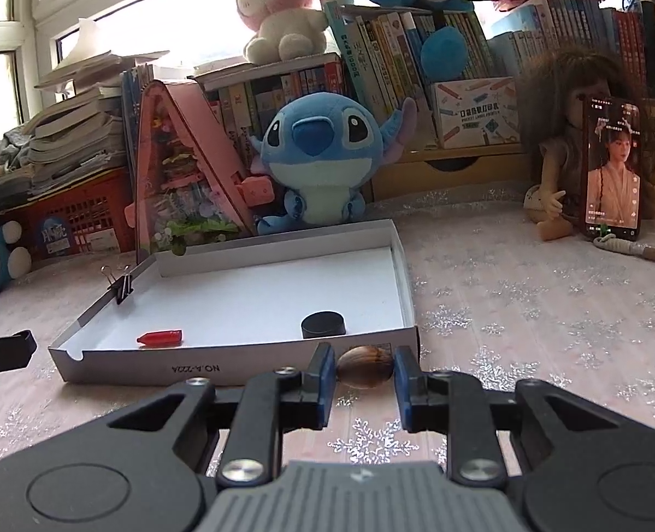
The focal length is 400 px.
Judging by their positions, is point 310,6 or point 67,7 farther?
point 67,7

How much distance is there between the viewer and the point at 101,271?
21.94 inches

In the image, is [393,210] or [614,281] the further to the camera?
[393,210]

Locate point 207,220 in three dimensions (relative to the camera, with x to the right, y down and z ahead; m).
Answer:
(-0.155, -0.058, 0.510)

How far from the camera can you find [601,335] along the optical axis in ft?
0.799

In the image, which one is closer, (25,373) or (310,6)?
(25,373)

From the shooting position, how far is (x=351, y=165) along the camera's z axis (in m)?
0.460

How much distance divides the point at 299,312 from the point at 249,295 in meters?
0.076

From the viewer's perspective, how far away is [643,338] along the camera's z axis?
0.225 meters

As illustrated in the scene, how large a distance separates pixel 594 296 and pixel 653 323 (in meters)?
0.062

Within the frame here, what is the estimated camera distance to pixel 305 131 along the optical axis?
442mm

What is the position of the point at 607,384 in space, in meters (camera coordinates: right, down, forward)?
(0.171, 0.075, 0.201)

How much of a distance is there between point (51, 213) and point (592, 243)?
2.752 ft

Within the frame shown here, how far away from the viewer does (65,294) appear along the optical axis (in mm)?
500

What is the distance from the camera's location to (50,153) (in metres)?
0.560

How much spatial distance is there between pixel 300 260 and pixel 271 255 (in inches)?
1.42

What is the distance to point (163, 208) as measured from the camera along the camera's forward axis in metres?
0.519

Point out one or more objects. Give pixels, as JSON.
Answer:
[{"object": "brown shell", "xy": [366, 367]}]
